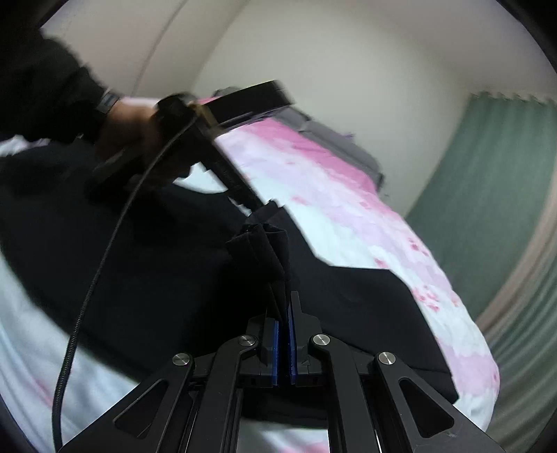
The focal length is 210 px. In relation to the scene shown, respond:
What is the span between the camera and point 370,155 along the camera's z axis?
1.97m

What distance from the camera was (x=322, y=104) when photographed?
75.00 inches

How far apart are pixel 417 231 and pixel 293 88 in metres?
1.98

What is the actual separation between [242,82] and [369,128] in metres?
1.47

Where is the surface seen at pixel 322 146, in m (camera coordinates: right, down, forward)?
(0.373, -0.853, 1.787)

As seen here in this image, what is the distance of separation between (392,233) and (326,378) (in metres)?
0.74

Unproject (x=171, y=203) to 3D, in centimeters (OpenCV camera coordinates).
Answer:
(-13.1, -4.5, 22.9)

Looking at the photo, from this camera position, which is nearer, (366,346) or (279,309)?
(279,309)

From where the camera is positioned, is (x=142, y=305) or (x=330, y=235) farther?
(x=330, y=235)

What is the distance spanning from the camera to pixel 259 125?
1319mm

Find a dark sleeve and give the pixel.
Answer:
(45,91)

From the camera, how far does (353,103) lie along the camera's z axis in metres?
1.86

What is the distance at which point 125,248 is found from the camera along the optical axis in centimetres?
15.3

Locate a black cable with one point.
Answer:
(91, 289)

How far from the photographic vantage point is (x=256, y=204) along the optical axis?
0.21 m

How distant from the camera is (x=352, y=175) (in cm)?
144.0

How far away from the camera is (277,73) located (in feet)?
5.83

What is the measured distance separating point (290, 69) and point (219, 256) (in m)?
2.41

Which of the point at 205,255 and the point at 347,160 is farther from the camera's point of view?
the point at 347,160
